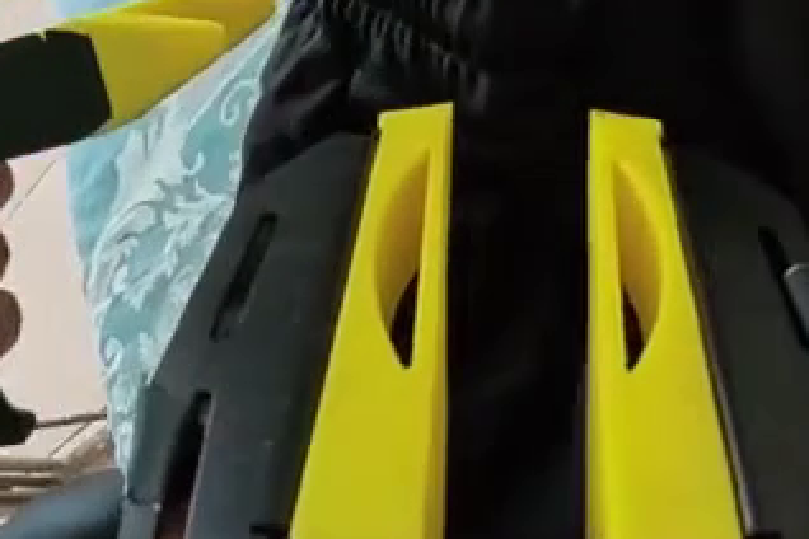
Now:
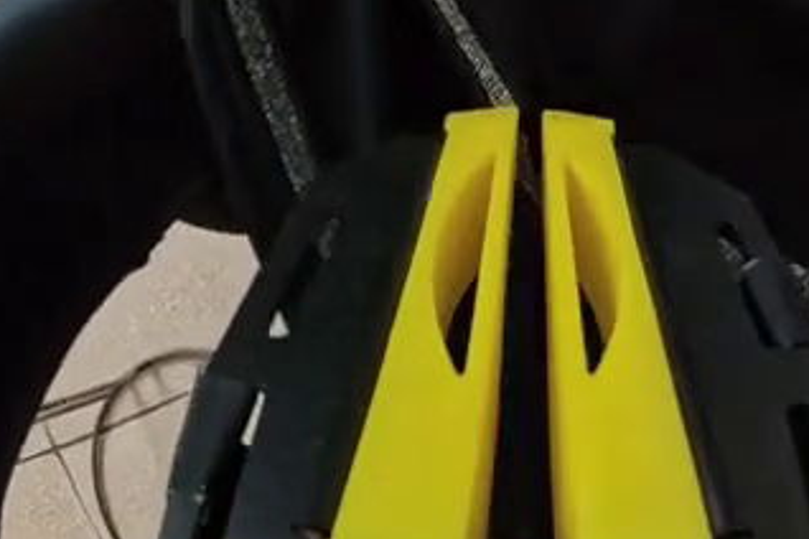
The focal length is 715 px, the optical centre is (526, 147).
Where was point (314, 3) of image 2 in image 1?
out of view
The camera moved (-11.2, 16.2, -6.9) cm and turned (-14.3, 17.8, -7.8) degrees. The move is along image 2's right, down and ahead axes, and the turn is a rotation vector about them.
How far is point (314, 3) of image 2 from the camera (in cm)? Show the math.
In image 1: out of view, so can't triangulate
Estimated depth ≈ 28.3 cm
